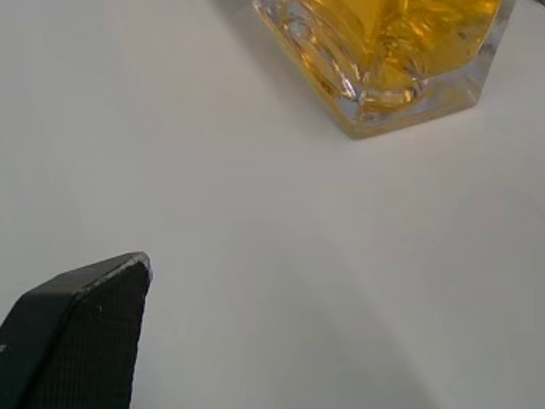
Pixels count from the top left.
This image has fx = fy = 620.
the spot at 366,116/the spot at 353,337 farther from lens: the spot at 366,116
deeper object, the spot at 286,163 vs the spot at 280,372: the spot at 286,163
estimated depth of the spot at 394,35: 7.0 in
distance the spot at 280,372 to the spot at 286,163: 2.8 in
